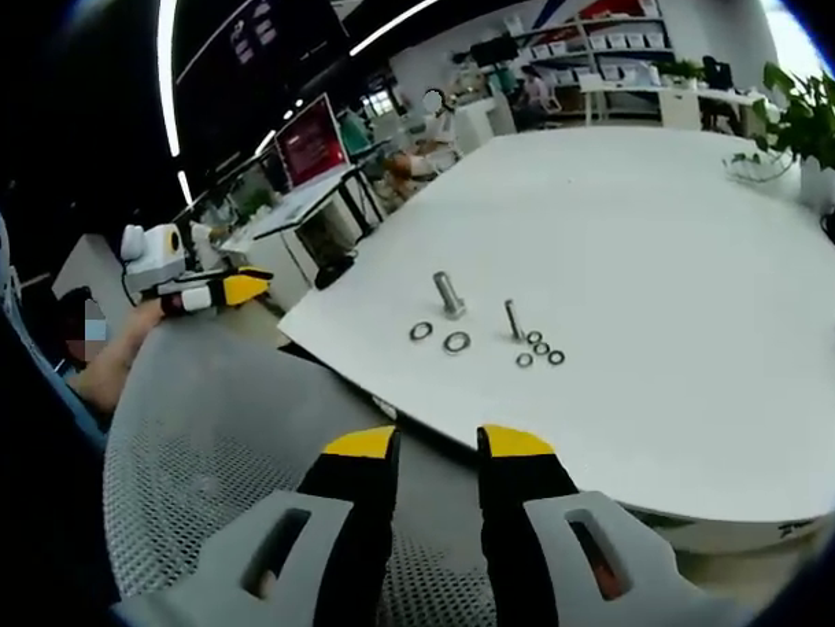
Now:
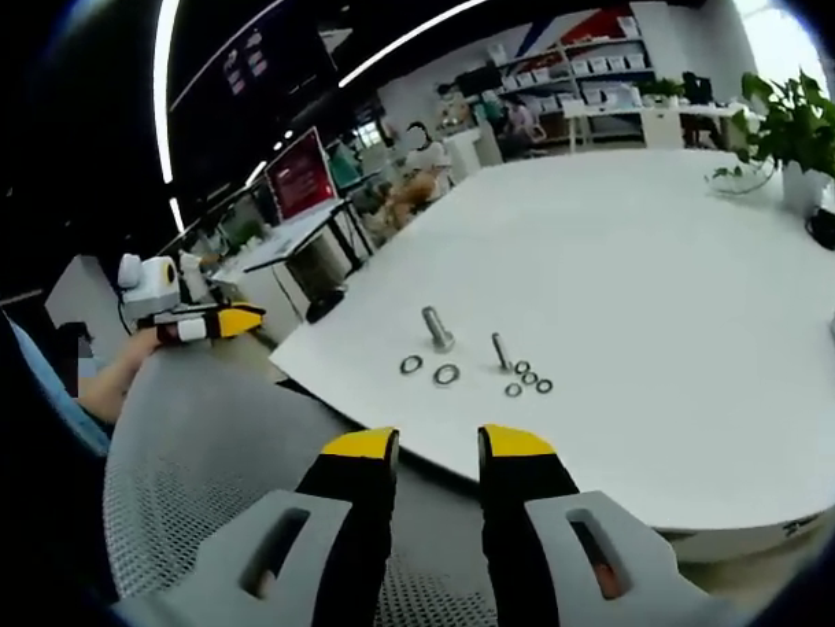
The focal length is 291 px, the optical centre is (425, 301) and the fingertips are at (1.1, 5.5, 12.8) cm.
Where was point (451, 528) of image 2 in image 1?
[454, 504]
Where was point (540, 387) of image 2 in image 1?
[552, 358]
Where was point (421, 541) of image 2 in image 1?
[425, 517]
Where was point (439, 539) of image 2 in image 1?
[441, 513]
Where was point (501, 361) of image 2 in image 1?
[513, 330]
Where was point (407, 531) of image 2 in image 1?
[411, 508]
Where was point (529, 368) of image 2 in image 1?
[542, 338]
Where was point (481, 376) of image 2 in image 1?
[493, 345]
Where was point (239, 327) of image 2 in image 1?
[245, 294]
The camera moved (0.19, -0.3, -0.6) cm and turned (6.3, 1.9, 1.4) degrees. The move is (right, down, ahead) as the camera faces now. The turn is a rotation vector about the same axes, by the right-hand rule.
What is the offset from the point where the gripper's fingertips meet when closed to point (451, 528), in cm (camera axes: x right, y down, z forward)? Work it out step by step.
Same point in image 1: (454, 504)
Lens distortion: too large to triangulate
Depth by eye ≈ 20.4 cm
Right of the camera ≈ 2.4 cm
Down from the camera ≈ 20.7 cm
From the fingertips = (right, down, depth) - fingertips = (2.4, 20.7, 20.4) - (1.1, 5.5, 12.8) = (1.3, 15.2, 7.6) cm
Between the fingers? no
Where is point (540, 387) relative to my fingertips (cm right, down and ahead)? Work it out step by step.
Same point in image 1: (552, 358)
Lens distortion: small
Corrected for the turn = (552, 358) rotated by (-6.3, -1.9, -1.4) degrees = (546, 388)
Parallax in x = 546 - 540 = 6 px, too small to triangulate
Depth by eye ≈ 29.4 cm
Right of the camera ≈ 12.7 cm
Down from the camera ≈ 9.6 cm
From the fingertips = (right, down, depth) - fingertips = (12.7, 9.6, 29.4) - (1.1, 5.5, 12.8) = (11.6, 4.1, 16.6) cm
Between the fingers? no
